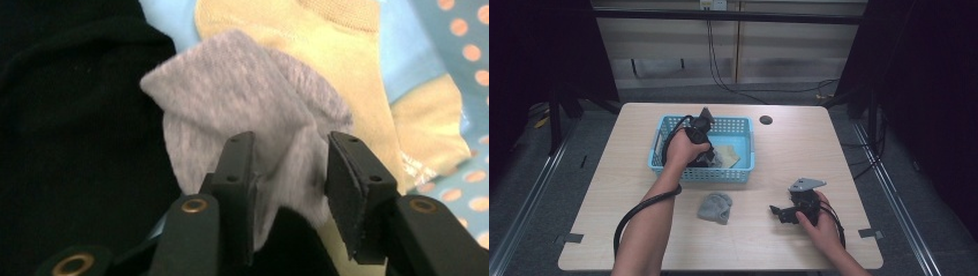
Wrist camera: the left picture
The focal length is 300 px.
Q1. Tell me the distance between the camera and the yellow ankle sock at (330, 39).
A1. 15.5cm

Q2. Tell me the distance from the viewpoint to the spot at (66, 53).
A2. 12.1cm

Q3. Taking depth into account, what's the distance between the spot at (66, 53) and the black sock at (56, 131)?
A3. 3.1cm

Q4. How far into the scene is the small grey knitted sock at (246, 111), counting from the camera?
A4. 10.0cm

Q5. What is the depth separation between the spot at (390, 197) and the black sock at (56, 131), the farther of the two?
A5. 5.5cm

